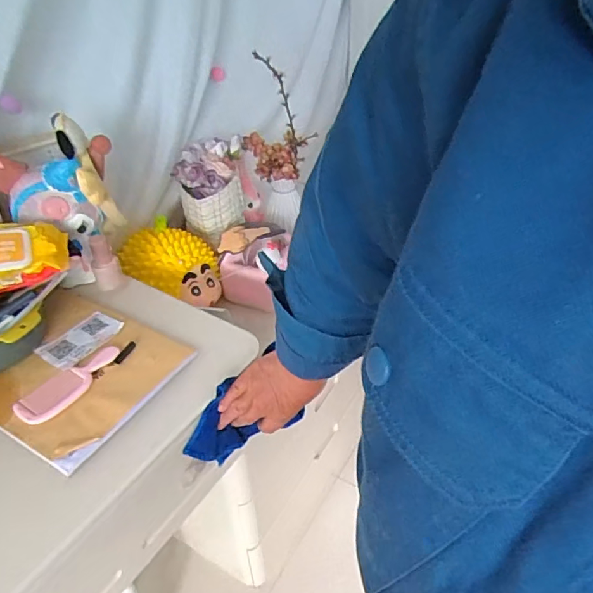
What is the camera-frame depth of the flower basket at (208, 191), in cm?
99.3
